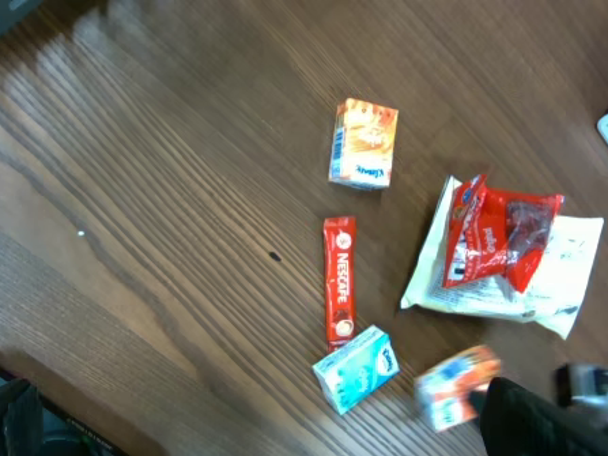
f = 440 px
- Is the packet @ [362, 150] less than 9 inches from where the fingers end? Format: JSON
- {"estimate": false}
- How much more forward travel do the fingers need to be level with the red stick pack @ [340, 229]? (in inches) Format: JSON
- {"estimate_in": 12.1}
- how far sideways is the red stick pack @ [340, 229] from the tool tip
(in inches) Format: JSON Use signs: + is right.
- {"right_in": 2.9}
